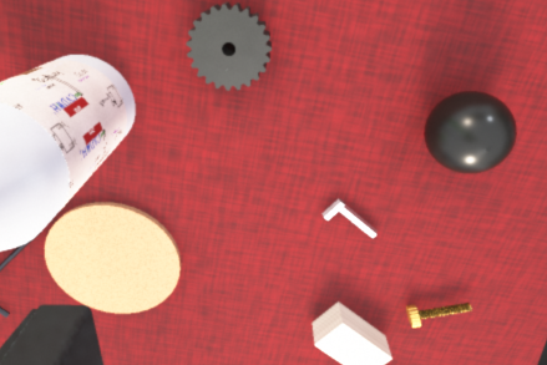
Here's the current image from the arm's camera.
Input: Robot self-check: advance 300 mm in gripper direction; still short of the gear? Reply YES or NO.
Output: NO
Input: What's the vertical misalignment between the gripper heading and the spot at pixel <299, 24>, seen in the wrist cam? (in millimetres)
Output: You need 42 mm up.
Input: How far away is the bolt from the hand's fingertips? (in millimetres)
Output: Looks like 235 mm.
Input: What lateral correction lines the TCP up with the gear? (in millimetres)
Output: I'd say 33 mm left.
